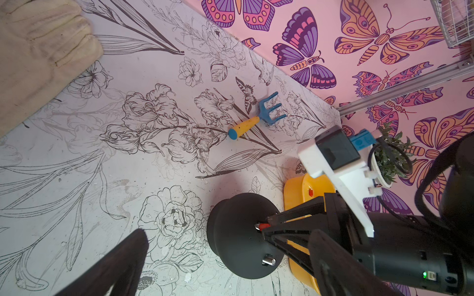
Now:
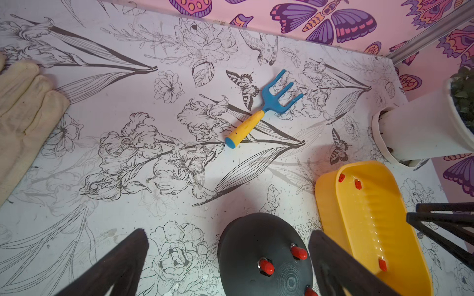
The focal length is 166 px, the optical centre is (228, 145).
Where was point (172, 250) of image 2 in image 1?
[175, 210]
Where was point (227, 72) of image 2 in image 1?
[236, 78]
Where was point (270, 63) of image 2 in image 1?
[266, 84]
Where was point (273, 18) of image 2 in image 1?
[274, 52]
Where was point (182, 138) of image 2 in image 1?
[195, 119]
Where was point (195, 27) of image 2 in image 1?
[217, 33]
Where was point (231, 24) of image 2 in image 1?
[242, 43]
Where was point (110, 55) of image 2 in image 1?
[146, 26]
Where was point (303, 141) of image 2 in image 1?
[280, 150]
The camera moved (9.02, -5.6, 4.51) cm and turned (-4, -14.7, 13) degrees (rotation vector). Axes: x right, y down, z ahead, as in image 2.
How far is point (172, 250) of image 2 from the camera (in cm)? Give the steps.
Match in image 1: (175, 210)
Lens distortion: small, but non-square pixels can throw off triangulation
Depth by eye ~ 24.9 cm
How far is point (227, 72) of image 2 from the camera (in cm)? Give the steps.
Match in image 1: (236, 78)
Lens distortion: small
Corrected for the turn = (236, 78) rotated by (4, 14.7, -13) degrees = (263, 56)
Parallax in x = 263 - 227 = 36 px
Pixels from centre = 263 - 228 = 35 px
Depth = (focal length * move right - pixels from centre * move ahead) / parallax = (166 * 9.02 - 35 * 4.51) / 36 = (1497.32 - 157.85) / 36 = 1339.47 / 36 = 37.2 cm
